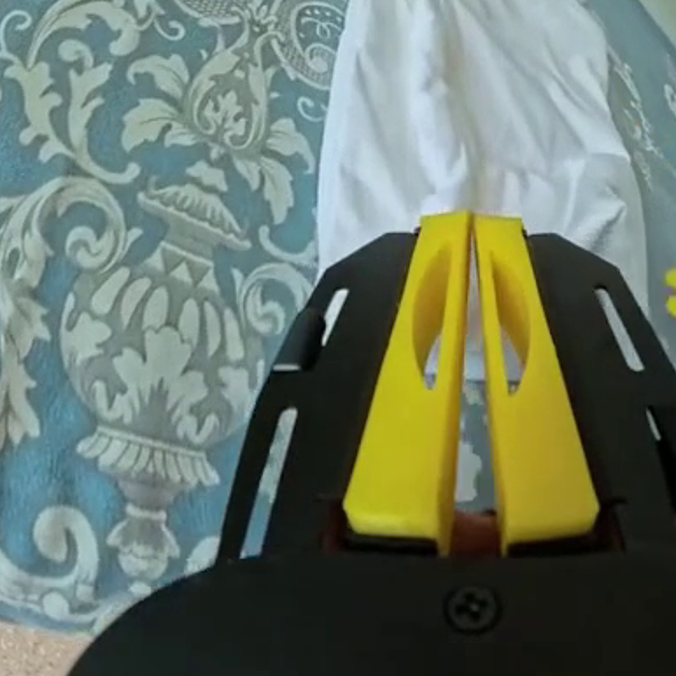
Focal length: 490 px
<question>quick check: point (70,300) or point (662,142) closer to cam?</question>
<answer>Point (70,300).</answer>
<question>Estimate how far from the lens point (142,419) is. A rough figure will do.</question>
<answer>That's 21 centimetres.</answer>
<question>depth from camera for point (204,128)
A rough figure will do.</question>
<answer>Approximately 26 centimetres.</answer>
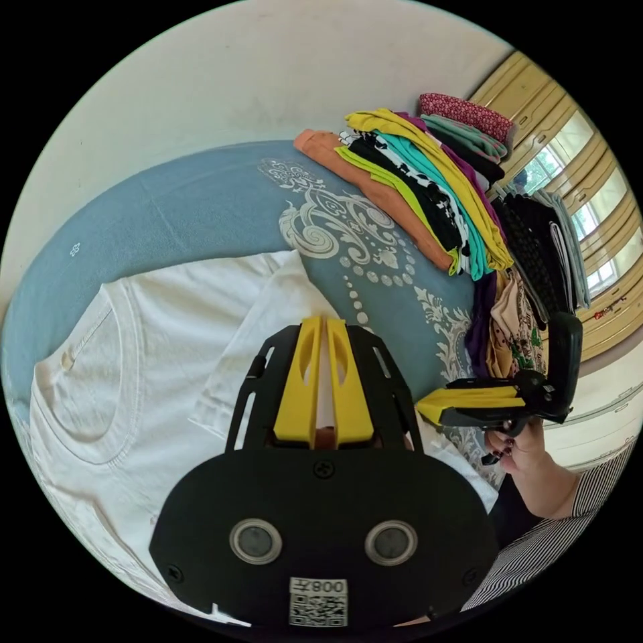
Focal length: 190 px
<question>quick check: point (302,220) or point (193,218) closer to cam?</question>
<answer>Point (193,218).</answer>
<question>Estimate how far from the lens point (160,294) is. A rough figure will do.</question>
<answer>That's 19 centimetres.</answer>
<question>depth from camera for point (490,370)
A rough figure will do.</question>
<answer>Approximately 33 centimetres.</answer>
